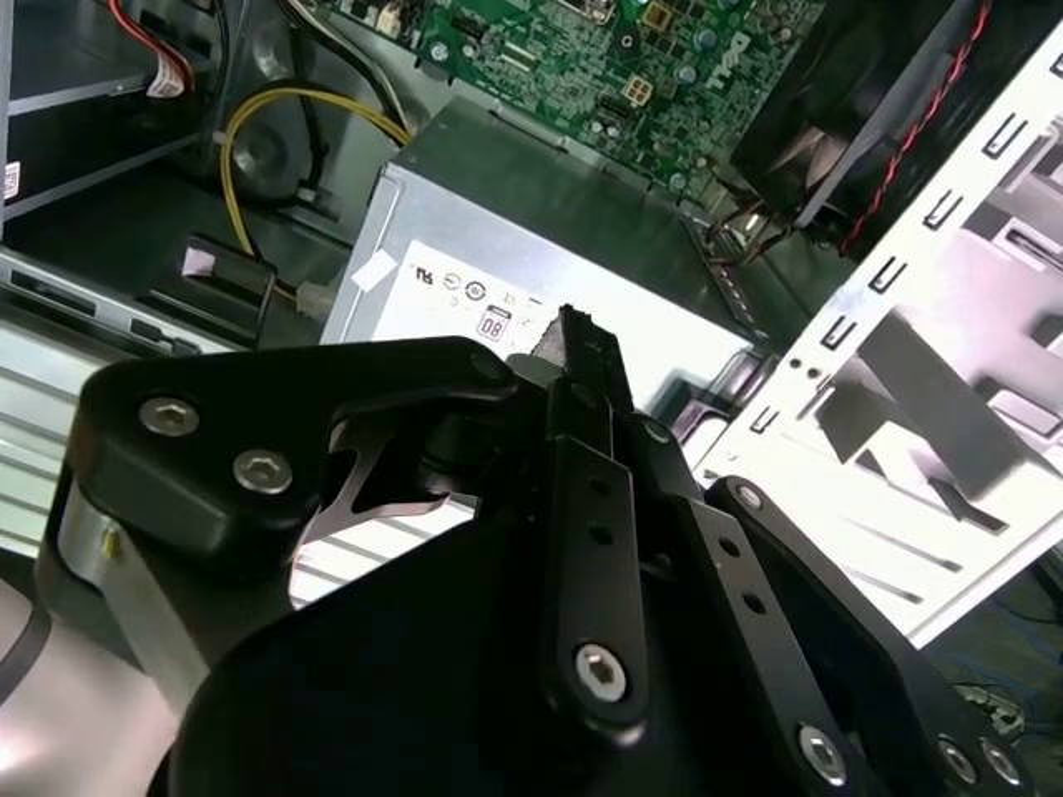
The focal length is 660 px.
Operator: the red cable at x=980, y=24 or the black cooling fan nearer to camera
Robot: red cable
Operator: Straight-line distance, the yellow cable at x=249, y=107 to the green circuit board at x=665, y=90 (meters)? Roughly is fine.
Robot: 0.19
